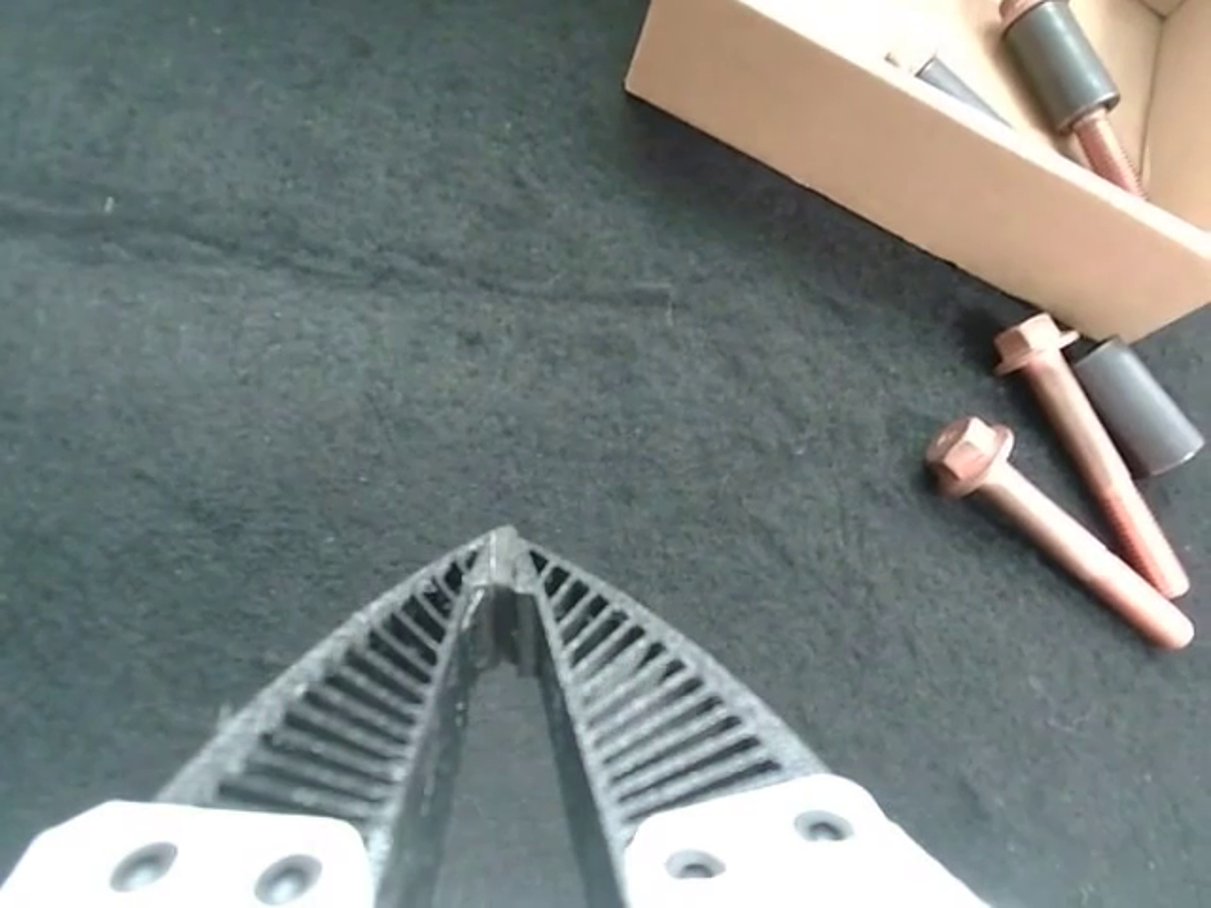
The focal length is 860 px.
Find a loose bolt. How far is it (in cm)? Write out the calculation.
Pixel: (1060, 536)
Endpoints: (939, 435), (1172, 600)
Apparent size = √((1172 − 939)² + (600 − 435)²) = 286 px
Physical size ≈ 6.5 cm
Depth = focal length × physical size / apparent size = 860 × 6.5 / 286 = 19.5 cm
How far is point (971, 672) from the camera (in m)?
0.182
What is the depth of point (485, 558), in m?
0.117
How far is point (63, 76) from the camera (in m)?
0.176
